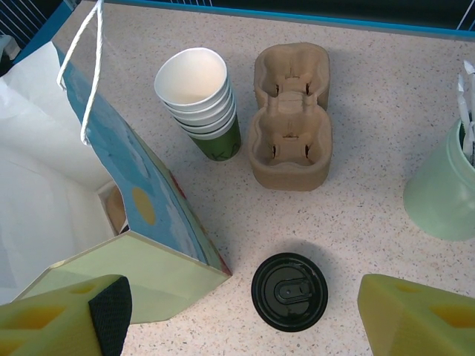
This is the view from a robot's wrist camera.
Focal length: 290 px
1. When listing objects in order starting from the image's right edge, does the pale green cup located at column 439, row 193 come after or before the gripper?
Before.
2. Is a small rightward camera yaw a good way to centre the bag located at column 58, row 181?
No.
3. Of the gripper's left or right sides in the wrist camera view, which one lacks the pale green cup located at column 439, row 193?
Left.
